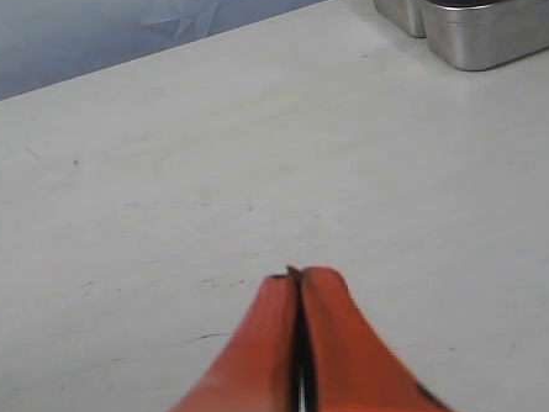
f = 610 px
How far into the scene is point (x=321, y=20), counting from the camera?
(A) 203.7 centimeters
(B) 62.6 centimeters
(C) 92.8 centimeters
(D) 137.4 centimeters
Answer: (B)
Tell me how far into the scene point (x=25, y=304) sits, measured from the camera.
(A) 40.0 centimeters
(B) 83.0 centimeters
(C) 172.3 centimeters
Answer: (A)
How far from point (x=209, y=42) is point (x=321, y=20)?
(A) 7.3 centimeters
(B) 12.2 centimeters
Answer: (B)
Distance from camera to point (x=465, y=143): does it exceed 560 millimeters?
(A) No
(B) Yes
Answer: (A)
